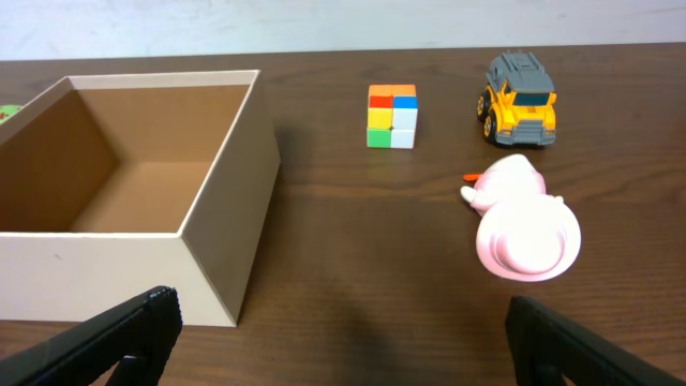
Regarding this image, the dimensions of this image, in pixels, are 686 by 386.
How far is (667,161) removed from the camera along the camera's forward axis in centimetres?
33.6

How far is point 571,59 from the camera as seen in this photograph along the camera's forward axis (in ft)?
1.67

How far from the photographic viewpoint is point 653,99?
16.41 inches

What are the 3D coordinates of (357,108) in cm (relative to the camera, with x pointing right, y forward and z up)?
(2.2, 43.8, 10.4)

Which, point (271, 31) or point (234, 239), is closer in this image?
point (234, 239)

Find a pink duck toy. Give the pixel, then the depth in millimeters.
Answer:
(525,219), 227 millimeters

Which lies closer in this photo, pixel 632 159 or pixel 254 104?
pixel 254 104

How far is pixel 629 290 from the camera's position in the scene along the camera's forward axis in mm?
242

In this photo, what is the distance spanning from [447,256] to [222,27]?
1.710 ft

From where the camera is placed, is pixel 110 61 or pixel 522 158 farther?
pixel 110 61

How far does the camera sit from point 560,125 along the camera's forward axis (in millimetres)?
388

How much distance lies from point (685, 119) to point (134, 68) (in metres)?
0.76

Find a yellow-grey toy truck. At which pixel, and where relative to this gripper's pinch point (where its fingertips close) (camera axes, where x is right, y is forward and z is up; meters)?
(520, 99), offset (0.174, 0.238, 0.124)

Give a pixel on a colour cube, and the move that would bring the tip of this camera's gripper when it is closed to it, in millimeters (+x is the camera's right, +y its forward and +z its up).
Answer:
(391,115), offset (52, 252, 111)

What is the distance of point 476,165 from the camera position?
1.139ft

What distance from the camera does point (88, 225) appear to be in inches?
12.43

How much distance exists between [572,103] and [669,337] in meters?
0.29

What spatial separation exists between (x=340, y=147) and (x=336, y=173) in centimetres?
4.3

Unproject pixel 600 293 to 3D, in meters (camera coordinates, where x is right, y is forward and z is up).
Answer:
(0.184, 0.242, -0.072)

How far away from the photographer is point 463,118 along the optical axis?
1.341 ft
